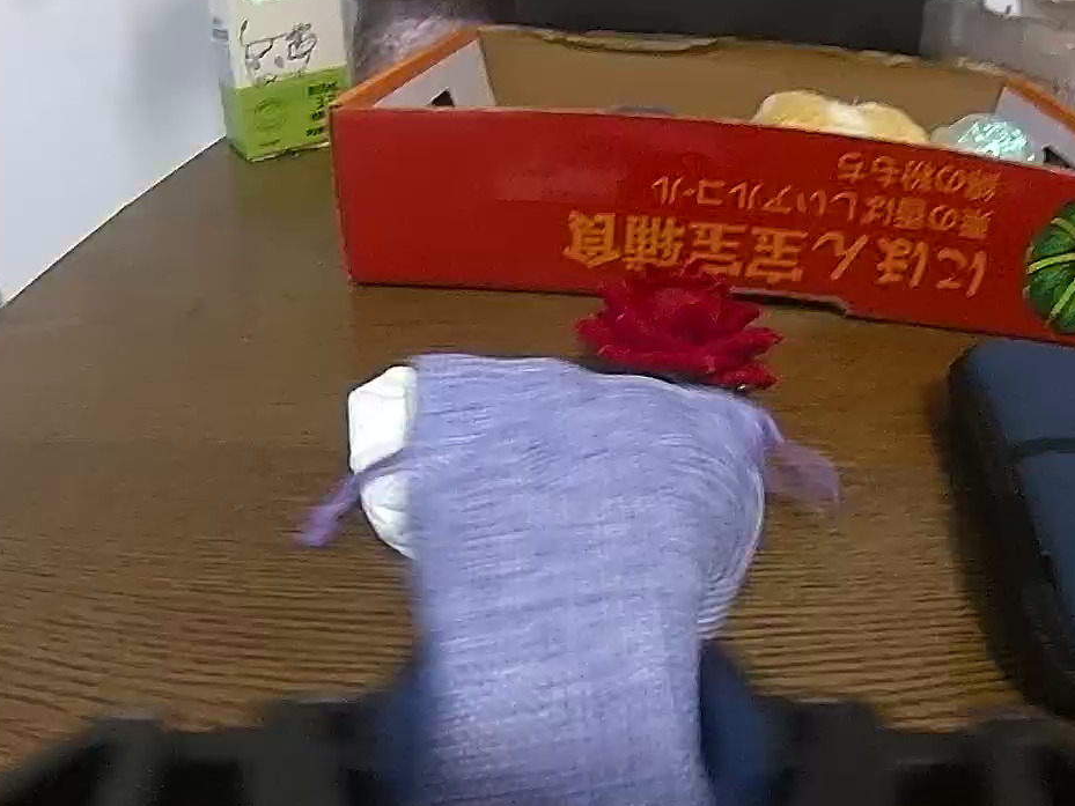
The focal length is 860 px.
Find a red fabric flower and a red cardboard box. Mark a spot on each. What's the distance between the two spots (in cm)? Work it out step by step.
Red fabric flower: pixel (659, 324), depth ≈ 23.9 cm
Red cardboard box: pixel (505, 157), depth ≈ 28.0 cm
Offset across the image ≈ 7.9 cm
Depth offset = 28.0 - 23.9 = 4.1 cm
Straight-line distance = √(offset across the image² + depth offset²) = √(7.9² + 4.1²) = 8.9 cm
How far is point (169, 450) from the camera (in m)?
0.232
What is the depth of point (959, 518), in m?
0.209
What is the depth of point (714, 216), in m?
0.284
